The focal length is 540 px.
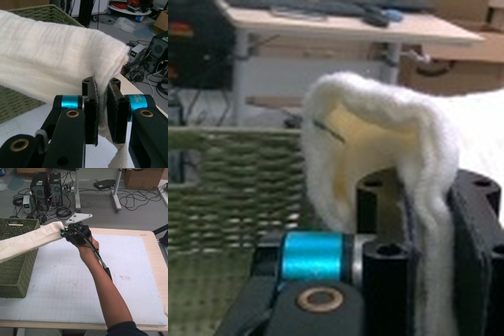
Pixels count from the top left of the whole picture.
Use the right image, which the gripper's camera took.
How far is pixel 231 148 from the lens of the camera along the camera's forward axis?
1.411 ft

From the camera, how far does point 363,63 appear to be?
211.9 centimetres

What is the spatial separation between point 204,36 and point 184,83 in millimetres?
272

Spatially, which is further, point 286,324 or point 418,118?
point 418,118

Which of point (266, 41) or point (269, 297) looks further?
point (266, 41)

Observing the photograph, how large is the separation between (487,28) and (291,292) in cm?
289.4

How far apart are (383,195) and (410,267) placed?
0.075 feet

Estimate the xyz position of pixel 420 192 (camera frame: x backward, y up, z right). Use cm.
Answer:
(-10.0, -0.5, 1.6)

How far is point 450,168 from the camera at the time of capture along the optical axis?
10.4 cm

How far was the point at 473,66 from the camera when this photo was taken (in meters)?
2.565

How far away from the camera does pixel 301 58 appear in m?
2.058

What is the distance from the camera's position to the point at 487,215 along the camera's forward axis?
9.0cm

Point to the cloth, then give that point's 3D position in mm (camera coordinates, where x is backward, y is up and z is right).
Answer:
(403, 140), at (-111, 6, 14)

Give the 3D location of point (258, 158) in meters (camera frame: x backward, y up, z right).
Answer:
(-0.440, 0.008, -0.061)

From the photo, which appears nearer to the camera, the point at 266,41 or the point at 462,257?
the point at 462,257

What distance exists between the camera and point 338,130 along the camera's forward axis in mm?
116

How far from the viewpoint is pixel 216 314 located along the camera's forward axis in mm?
401

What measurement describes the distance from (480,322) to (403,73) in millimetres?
2490
